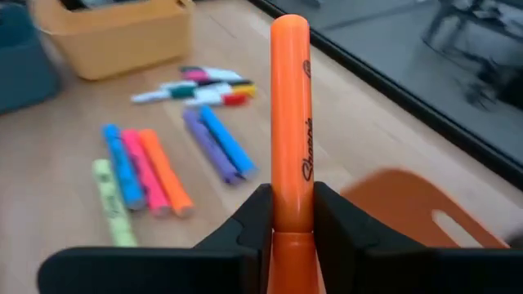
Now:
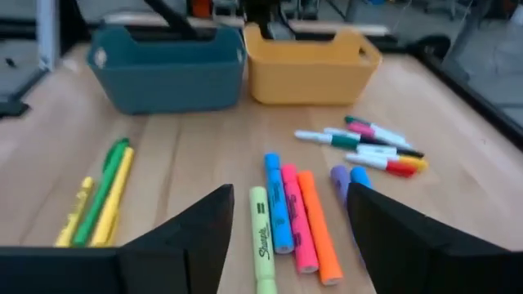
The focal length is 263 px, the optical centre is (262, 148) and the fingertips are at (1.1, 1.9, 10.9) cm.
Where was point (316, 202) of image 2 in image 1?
[160, 152]
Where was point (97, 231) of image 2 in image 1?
out of view
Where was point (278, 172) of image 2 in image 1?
[118, 141]
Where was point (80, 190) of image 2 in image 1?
out of view
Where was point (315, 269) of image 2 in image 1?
[168, 209]
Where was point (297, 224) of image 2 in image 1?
[143, 178]
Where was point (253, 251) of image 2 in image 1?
[104, 216]
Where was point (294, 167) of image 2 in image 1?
[133, 130]
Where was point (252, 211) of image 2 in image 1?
[98, 183]
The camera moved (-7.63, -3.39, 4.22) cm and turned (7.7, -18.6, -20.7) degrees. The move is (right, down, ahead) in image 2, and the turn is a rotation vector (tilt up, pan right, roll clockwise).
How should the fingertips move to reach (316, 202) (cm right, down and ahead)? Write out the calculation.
Match in image 1: (160, 152)
Lens distortion: small
Without the rotation = (160, 152) rotated by (-7.7, 18.6, 20.7) degrees = (247, 166)
Parallax in x = 247 - 316 = -69 px
Pixels from centre = 247 - 262 = -15 px
Depth = (focal length * move right - pixels from centre * move ahead) / parallax = (263 * (-7.63) - (-15) * 4.22) / (-69) = (-2006.69 - (-63.3)) / (-69) = -1943.39 / (-69) = 28.2 cm
Right of the camera = (x - centre x) * depth / focal length = (316 - 262) * 28.2 / 263 = 5.8 cm
Down from the camera = (y - centre y) * depth / focal length = (202 - 148) * 28.2 / 263 = 5.8 cm
From the fingertips = (right, down, depth) - fingertips = (5.8, 5.8, 28.2) - (1.1, 1.9, 10.9) = (4.7, 3.9, 17.3) cm
Would closing now pinch that exact spot? no
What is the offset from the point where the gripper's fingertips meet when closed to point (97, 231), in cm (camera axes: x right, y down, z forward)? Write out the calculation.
Match in image 1: out of view, so can't triangulate
Depth ~ 23.7 cm
Right of the camera ~ -15.1 cm
Down from the camera ~ 7.6 cm
From the fingertips = (right, down, depth) - fingertips = (-15.1, 7.6, 23.7) - (1.1, 1.9, 10.9) = (-16.2, 5.7, 12.8) cm
Would closing now pinch that exact spot? no
